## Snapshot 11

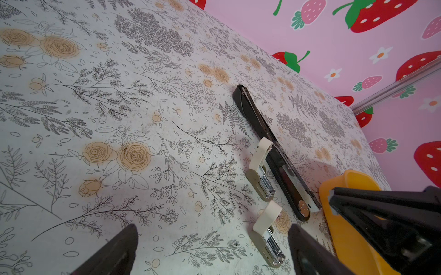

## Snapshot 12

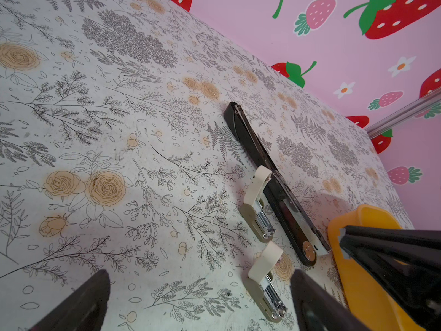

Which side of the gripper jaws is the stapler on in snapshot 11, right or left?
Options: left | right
right

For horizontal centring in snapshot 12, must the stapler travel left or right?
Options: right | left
left

